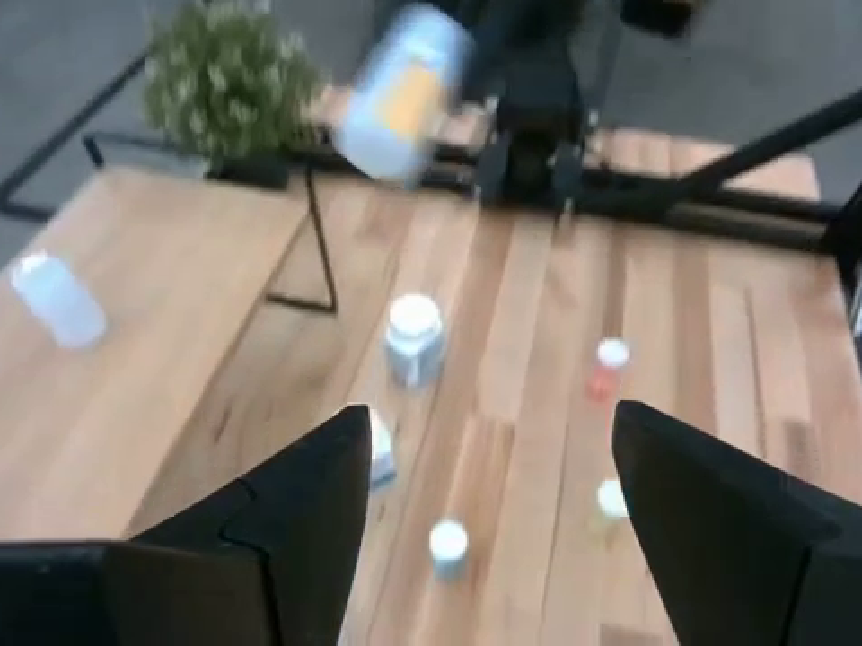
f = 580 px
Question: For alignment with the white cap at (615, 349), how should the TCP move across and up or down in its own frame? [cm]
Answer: 14.2 centimeters to the right, then 13.3 centimeters down

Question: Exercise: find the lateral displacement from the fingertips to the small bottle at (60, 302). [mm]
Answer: 249 millimeters to the left

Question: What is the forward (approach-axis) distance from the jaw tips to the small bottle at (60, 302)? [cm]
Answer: 24.9 centimeters

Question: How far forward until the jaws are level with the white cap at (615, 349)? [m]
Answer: 0.374 meters

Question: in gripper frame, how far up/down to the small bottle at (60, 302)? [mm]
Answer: 52 millimeters down

